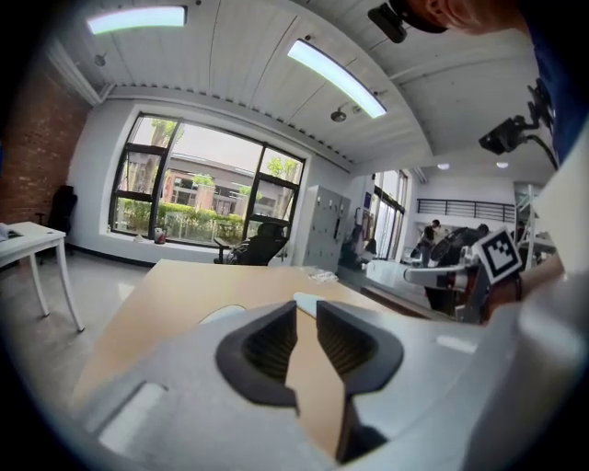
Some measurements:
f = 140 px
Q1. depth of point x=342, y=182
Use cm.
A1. Roughly 309 centimetres.

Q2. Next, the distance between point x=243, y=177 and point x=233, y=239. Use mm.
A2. Roughly 1158 millimetres.

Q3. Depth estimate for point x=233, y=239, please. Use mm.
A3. Roughly 2398 millimetres.

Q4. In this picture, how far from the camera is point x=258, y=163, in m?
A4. Roughly 2.33 metres.

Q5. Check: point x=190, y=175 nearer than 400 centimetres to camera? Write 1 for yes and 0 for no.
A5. 1

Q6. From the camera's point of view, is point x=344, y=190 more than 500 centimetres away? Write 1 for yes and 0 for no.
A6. 0

